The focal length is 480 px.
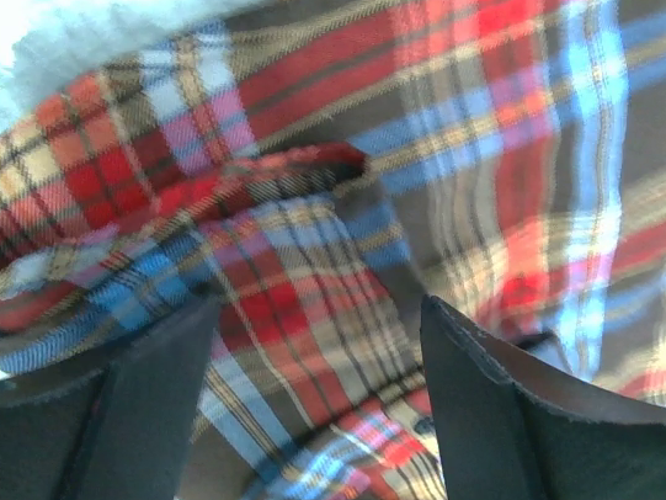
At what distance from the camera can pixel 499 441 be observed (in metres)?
0.078

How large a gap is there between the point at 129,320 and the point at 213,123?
0.057m

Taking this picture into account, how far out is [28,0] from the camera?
0.099 metres

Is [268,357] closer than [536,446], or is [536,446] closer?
[536,446]

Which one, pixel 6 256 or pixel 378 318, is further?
pixel 378 318

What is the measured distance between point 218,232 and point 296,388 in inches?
2.72

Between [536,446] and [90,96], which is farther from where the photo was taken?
[90,96]

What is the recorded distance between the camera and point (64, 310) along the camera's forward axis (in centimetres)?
12.5

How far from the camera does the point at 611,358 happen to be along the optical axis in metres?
0.223

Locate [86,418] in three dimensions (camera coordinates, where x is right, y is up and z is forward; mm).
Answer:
(-39, -27, 76)

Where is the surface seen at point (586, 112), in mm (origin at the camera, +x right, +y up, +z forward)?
(81, 44, 152)

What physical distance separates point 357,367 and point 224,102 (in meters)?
0.101

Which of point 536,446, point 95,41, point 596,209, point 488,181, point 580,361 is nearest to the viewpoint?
point 536,446

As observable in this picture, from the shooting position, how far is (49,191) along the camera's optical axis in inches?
4.58

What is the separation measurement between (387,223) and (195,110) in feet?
0.204

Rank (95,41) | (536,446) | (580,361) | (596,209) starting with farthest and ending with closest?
(580,361) → (596,209) → (95,41) → (536,446)

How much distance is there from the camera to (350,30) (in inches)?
4.70

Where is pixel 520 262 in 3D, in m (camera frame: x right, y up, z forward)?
(0.068, -0.005, 0.175)

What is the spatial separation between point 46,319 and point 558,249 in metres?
0.168

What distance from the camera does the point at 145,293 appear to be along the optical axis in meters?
0.129

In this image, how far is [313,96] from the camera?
0.409ft

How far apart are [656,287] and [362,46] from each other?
0.568 ft

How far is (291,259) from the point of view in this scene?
0.142 metres
